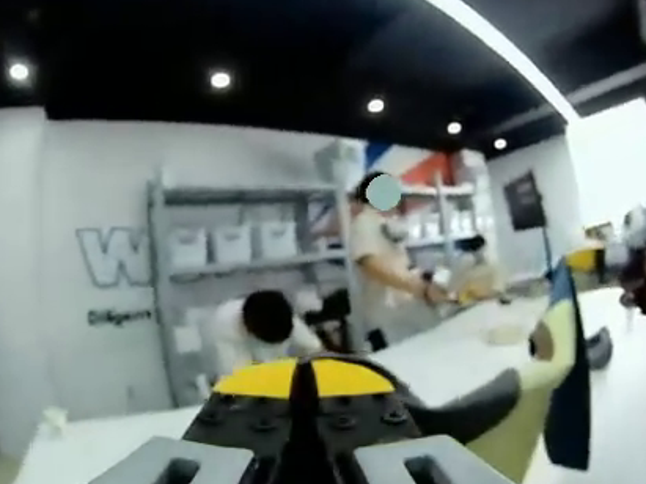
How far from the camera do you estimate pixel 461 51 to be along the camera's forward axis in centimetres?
297.4

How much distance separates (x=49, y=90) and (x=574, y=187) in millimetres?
6932

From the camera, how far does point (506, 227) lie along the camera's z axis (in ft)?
15.48

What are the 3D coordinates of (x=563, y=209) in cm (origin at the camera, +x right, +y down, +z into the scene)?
(397.4, -41.6, 444.2)

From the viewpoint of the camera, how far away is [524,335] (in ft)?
3.96

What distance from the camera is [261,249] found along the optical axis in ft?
7.98

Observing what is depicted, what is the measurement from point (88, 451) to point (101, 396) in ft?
6.35

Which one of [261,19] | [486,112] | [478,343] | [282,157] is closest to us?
[478,343]

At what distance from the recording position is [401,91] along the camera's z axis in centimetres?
362.8

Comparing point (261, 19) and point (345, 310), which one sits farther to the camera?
point (345, 310)

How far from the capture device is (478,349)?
3.997ft

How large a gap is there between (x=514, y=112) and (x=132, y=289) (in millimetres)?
5619

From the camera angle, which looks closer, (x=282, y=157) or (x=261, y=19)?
(x=261, y=19)

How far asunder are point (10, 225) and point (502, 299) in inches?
133.18

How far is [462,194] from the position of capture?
14.097 feet

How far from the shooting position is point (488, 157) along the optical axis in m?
5.64

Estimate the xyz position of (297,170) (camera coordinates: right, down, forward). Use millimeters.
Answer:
(-261, -751, 3461)

